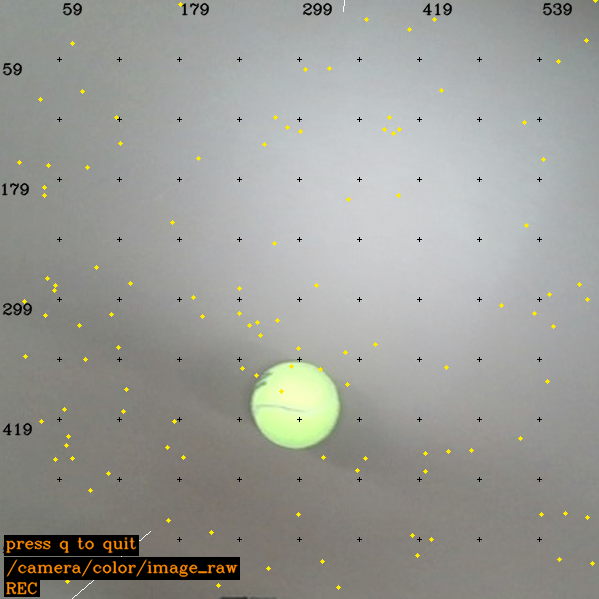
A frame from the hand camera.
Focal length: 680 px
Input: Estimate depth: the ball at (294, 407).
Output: 18.6 inches.
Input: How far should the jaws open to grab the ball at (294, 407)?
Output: 2.6 inches.
